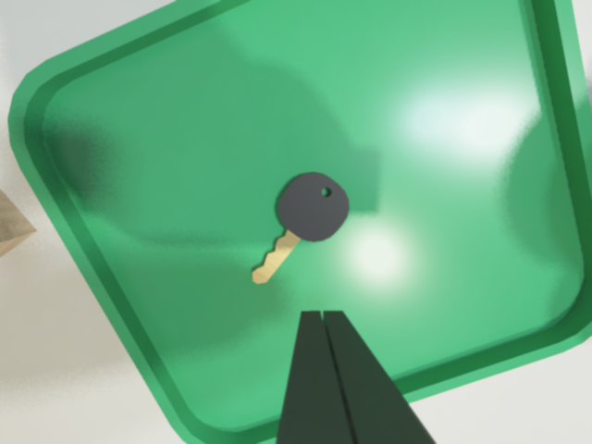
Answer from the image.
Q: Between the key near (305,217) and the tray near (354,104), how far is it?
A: I'd say 4.9 cm.
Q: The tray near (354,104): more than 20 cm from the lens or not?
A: no
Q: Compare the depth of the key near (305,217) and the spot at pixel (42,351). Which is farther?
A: Probably the spot at pixel (42,351).
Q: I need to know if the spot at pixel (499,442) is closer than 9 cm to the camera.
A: no
